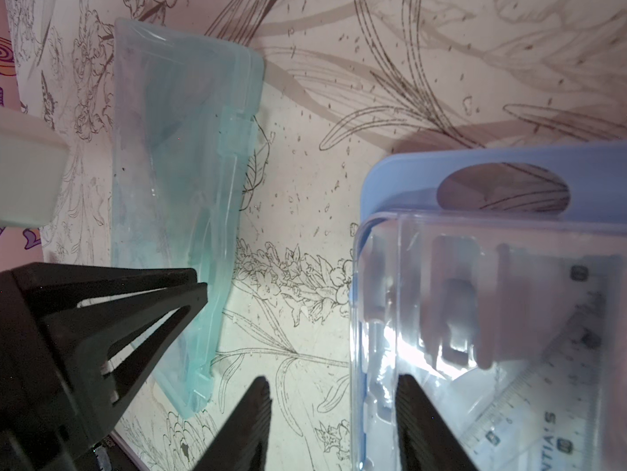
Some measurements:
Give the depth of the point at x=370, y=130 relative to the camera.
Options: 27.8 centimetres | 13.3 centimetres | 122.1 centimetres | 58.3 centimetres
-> 13.3 centimetres
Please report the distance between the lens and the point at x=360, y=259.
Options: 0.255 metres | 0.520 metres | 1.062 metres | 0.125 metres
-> 0.125 metres
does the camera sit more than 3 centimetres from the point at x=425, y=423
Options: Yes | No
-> Yes
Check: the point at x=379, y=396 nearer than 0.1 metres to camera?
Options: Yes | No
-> No
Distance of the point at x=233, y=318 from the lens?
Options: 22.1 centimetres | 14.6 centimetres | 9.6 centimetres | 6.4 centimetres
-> 22.1 centimetres
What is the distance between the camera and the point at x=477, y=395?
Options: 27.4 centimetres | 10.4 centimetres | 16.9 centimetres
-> 10.4 centimetres
